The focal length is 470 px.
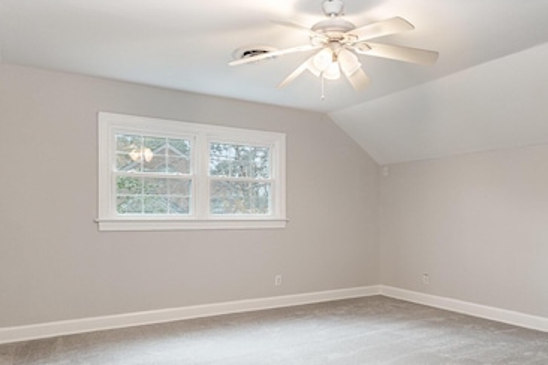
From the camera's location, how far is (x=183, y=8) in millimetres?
3141

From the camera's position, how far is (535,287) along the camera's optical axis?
14.8 feet

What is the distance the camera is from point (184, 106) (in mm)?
5241

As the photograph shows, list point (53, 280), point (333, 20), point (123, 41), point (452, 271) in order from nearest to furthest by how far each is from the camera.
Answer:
point (333, 20)
point (123, 41)
point (53, 280)
point (452, 271)

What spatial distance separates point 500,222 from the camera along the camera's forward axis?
194 inches

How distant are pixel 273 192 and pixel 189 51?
2.32 metres

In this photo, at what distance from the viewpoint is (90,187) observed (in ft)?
15.5

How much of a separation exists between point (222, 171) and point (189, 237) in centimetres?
86

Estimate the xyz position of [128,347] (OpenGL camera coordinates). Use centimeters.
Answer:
(-126, -144, -404)

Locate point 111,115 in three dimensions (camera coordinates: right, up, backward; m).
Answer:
(-1.61, 0.65, -4.86)

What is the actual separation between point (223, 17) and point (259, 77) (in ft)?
4.50

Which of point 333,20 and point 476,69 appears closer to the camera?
point 333,20

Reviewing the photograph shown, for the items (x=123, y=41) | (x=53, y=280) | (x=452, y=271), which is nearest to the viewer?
(x=123, y=41)

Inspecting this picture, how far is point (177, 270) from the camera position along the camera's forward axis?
510 cm

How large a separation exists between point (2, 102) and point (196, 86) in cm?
175

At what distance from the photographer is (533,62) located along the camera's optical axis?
12.4 ft

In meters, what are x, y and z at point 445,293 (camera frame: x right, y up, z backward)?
(2.11, -1.37, -5.49)

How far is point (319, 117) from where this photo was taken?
20.2 ft

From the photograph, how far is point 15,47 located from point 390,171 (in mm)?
4515

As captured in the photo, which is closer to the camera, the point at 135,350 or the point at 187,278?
the point at 135,350

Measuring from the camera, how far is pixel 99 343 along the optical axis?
4.19 meters

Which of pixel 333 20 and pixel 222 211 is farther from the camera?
pixel 222 211

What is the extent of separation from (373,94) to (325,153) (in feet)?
4.06
